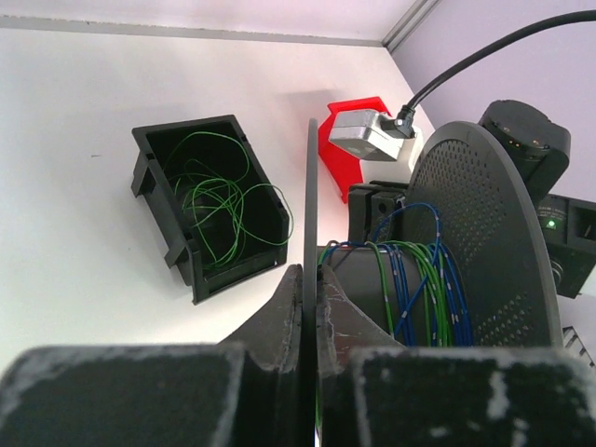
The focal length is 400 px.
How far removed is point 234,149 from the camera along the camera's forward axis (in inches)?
18.69

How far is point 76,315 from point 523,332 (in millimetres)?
387

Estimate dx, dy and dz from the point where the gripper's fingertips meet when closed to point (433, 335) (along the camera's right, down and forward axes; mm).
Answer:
(49, 26, 7)

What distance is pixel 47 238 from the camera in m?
0.398

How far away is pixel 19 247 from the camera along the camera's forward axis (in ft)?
1.258

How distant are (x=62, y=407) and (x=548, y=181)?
0.331 metres

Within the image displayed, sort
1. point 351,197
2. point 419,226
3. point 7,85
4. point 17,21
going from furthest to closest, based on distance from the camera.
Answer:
point 17,21 > point 7,85 > point 351,197 > point 419,226

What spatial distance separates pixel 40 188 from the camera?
0.414m

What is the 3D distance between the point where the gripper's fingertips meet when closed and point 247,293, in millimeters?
338

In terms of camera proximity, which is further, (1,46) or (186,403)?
(1,46)

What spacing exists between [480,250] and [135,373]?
13.5 centimetres

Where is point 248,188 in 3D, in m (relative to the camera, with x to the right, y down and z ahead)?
(-0.058, -0.041, 0.473)

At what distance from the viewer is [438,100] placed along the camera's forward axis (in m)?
0.882

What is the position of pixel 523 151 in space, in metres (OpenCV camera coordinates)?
(0.159, -0.051, 0.273)

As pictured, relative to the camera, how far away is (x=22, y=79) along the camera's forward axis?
0.452 metres

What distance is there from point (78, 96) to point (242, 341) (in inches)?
19.62

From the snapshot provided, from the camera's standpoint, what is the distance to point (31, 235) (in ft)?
1.288

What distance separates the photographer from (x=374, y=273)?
17.6 centimetres

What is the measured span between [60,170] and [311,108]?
390 mm

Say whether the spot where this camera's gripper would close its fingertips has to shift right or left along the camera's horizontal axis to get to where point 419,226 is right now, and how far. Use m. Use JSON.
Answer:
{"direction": "right", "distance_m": 0.059}

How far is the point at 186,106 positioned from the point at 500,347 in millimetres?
512

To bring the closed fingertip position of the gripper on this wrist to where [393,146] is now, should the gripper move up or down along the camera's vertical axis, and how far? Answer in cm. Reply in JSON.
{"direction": "up", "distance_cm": 7.2}

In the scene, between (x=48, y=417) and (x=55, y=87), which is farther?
(x=55, y=87)

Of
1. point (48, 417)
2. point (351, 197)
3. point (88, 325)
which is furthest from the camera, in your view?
point (88, 325)

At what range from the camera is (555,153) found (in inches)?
10.75

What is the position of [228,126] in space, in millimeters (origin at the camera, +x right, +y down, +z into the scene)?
(-80, -113, 469)

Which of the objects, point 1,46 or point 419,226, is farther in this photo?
point 1,46
